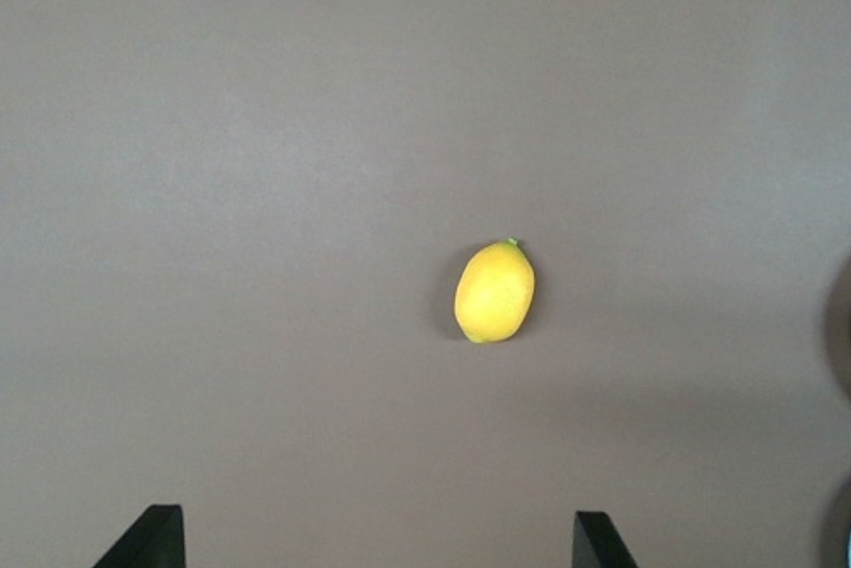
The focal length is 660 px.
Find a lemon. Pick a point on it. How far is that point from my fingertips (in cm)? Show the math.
Where the fingertips would meet: at (380, 543), depth ≈ 16.4 cm
Lemon: at (493, 295), depth ≈ 54.2 cm
Ahead = object depth - fingertip depth = 54.2 - 16.4 = 37.8 cm
Right of the fingertips ≈ 6.9 cm
Down from the fingertips ≈ -6.1 cm
Straight-line distance = √(ahead² + right² + down²) = √(37.8² + 6.9² + (-6.1)²) = 38.9 cm
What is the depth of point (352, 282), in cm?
60.4
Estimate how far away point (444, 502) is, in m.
0.615
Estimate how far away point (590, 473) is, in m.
0.604
